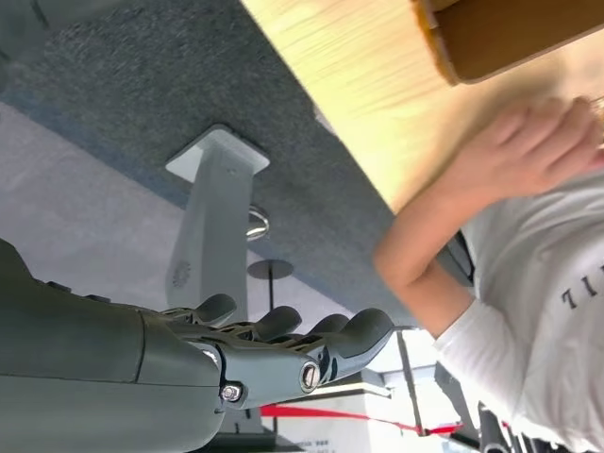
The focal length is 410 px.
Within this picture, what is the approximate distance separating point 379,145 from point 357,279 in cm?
225.6

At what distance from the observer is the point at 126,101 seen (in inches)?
51.21

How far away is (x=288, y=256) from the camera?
7.542ft

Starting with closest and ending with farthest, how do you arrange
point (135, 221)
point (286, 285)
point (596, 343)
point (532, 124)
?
point (532, 124)
point (596, 343)
point (135, 221)
point (286, 285)

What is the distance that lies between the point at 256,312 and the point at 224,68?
199.1cm

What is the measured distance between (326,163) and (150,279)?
1.43 metres

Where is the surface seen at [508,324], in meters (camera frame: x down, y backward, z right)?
(0.152, -0.659, 0.318)

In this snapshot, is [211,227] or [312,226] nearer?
[211,227]

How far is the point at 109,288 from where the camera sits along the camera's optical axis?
2.50 meters

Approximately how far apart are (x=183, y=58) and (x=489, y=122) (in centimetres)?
99.6

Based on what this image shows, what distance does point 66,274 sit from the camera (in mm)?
2288

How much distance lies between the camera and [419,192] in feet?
1.81

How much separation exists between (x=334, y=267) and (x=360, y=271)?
7.63 inches

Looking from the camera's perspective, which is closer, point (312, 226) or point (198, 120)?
point (198, 120)

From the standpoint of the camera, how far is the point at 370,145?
0.47 metres

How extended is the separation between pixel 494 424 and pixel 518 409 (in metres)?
1.16

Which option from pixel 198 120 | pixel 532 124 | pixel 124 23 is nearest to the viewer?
pixel 532 124

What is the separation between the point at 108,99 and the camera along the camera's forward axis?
128.4 centimetres

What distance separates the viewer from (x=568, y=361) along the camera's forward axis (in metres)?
0.62

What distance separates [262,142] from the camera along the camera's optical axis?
4.976ft

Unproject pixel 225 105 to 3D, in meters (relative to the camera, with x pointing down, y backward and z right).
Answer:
(-0.409, -1.356, -0.261)

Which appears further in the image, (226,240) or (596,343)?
(226,240)

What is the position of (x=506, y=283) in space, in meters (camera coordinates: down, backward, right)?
(0.095, -0.704, 0.336)
